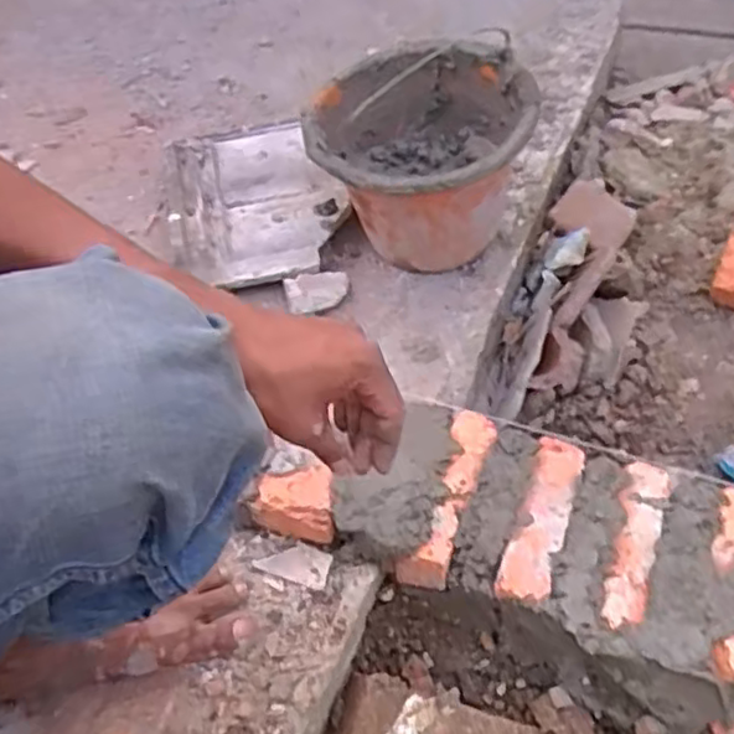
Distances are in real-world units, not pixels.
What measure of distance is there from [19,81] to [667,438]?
110.1 centimetres

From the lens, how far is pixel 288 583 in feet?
2.176

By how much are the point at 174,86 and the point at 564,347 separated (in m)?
0.737

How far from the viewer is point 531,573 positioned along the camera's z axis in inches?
24.18

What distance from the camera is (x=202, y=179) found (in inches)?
37.94

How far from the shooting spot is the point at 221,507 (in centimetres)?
33.9

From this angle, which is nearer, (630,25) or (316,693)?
(316,693)

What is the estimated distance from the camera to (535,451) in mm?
681

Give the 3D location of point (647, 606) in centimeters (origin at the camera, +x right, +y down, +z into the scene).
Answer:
(21.5, 18.3, 59.1)

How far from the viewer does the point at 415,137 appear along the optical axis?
0.911 m

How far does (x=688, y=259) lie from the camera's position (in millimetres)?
966

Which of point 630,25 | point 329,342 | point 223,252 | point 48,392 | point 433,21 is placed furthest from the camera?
point 630,25

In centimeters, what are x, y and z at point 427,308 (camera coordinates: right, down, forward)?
(6.7, -6.5, 85.8)

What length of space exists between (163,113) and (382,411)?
2.740ft

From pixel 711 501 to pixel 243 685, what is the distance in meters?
0.408

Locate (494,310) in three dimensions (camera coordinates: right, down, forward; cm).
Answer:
(13.8, -6.1, 84.2)

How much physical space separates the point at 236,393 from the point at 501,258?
0.617 metres

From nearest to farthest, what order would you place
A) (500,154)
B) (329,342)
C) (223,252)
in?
(329,342) → (500,154) → (223,252)

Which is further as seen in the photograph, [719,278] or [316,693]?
[719,278]

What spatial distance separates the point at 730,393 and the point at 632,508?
33.3 cm

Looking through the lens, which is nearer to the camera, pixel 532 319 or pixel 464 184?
pixel 464 184

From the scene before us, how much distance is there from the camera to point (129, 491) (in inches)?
10.32

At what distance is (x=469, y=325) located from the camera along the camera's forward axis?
830 millimetres
